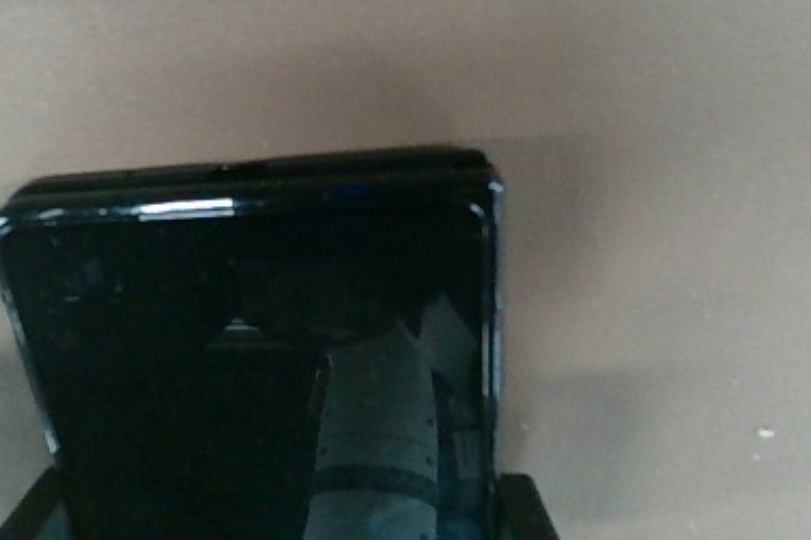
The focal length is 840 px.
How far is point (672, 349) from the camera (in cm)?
13.7
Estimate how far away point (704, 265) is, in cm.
12.9
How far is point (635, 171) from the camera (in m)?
0.121
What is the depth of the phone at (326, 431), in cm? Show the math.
Actual span ≈ 7.0 cm
Edges: (48, 431), (495, 431)
Apparent span = 495 − 48 = 447 px
Depth = focal length × actual span ÷ apparent span = 840 × 7.0 ÷ 447 = 13.2 cm
